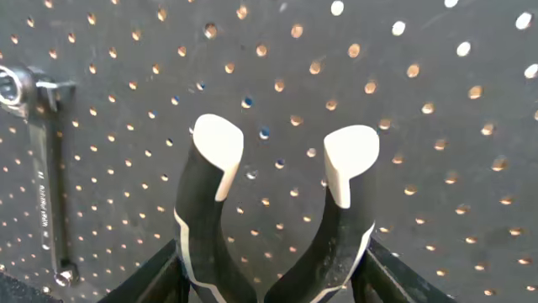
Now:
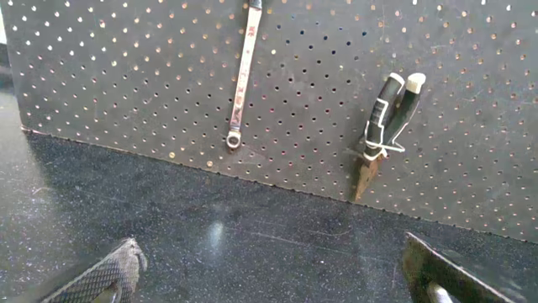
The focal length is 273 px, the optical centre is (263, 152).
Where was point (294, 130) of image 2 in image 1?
hidden
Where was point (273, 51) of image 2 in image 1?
[94, 178]
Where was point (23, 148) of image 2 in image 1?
out of view
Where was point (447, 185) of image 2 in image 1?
out of view
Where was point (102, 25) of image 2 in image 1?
out of view
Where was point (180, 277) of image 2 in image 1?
out of view
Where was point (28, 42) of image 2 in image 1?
out of view
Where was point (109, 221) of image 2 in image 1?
out of view
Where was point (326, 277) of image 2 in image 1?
out of view
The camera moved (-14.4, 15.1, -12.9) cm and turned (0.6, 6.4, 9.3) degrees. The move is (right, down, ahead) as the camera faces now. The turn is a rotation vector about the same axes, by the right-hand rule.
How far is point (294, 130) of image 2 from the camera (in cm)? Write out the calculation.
Same point in image 1: hidden, so can't triangulate
Depth ≈ 33.9 cm
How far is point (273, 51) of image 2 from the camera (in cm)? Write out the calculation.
Same point in image 1: (94, 178)
Lens distortion: small
With the camera's turn undone = (94, 178) rotated by (-0.6, -6.4, -9.3) degrees = (56, 215)
Parallax in x = 56 - 273 = -217 px
Pixels from centre = 56 - 263 = -207 px
Depth = (focal length × move right - pixels from centre × move ahead) / parallax = (273 × (-14.4) - (-207) × (-12.9)) / (-217) = (-3931.2 - 2670.3) / (-217) = -6601.5 / (-217) = 30.4 cm
